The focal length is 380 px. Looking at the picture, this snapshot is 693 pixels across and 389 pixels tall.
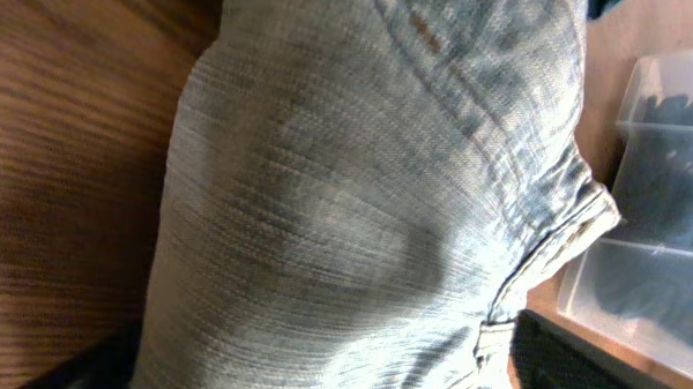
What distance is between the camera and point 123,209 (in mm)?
86

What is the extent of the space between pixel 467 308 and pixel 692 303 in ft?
0.834

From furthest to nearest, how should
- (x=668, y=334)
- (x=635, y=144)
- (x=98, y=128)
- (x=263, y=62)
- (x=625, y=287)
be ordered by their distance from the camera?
(x=635, y=144), (x=625, y=287), (x=668, y=334), (x=98, y=128), (x=263, y=62)

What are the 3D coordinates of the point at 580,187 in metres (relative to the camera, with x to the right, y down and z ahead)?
(0.083, -0.002, 0.133)

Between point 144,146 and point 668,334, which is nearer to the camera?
point 144,146

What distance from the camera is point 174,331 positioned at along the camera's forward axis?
0.061 meters

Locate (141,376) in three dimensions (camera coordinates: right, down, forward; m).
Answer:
(-0.036, 0.032, 0.065)

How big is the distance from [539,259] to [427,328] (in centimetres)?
7.4

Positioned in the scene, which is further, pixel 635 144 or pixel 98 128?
pixel 635 144

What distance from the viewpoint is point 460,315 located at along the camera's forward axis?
115mm

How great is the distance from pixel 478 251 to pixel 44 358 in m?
0.106

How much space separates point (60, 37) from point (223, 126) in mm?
45

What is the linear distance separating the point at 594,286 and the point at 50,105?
14.37 inches

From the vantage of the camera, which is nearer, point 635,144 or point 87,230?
point 87,230

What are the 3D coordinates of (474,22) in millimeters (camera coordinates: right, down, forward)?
(23, -31, 69)

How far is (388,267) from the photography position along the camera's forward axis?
0.243ft

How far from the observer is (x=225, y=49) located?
6.2 centimetres

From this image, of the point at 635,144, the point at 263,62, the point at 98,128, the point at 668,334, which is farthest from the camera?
the point at 635,144

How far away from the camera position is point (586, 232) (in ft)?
0.513

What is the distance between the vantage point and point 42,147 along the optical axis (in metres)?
0.075

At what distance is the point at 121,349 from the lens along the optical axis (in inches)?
2.97

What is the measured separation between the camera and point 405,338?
94 mm
